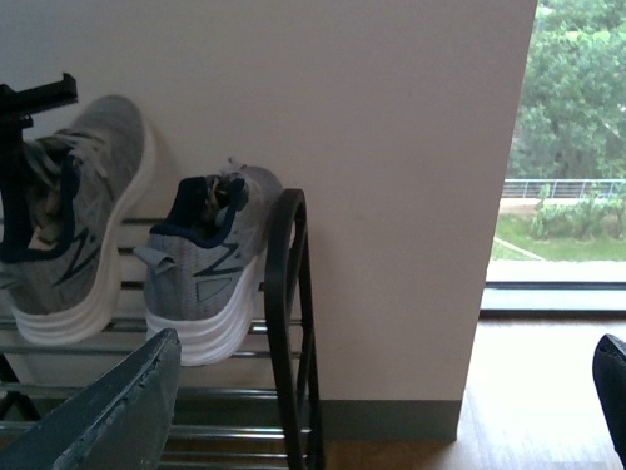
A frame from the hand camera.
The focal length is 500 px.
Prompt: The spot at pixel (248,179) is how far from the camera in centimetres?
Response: 43.9 cm

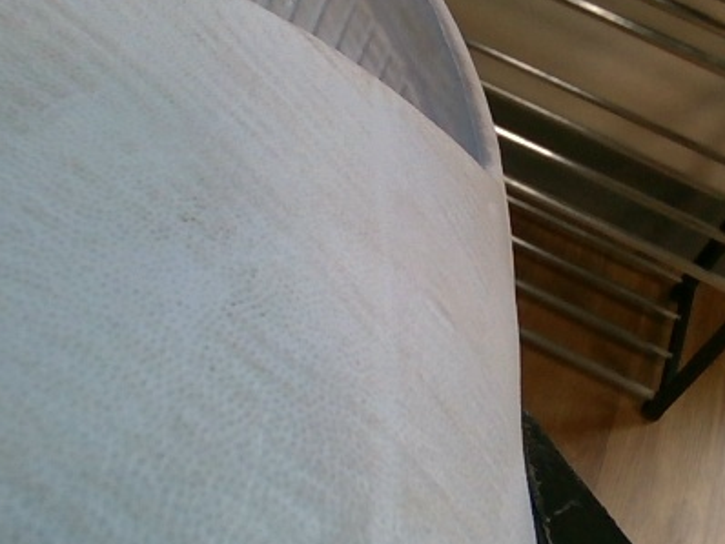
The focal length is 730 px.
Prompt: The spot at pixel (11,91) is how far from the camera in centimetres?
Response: 6.5 cm

